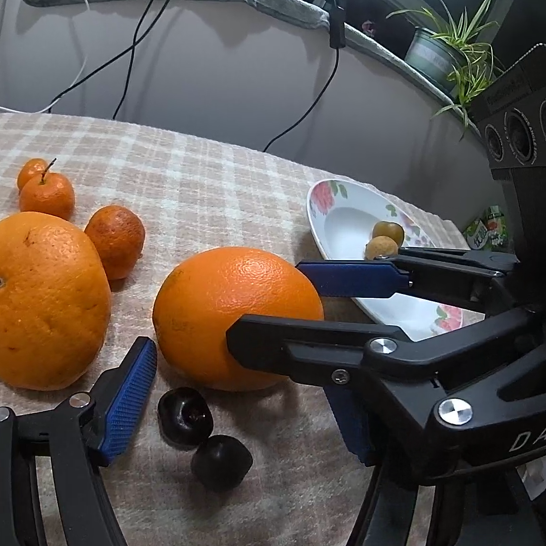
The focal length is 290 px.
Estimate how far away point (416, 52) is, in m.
0.403
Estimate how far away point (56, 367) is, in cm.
8.7
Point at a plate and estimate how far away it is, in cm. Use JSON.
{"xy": [343, 209], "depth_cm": 25.7}
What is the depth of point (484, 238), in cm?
63.9
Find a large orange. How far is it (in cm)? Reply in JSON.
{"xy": [222, 284], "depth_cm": 10.4}
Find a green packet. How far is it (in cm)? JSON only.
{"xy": [487, 233], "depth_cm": 62.8}
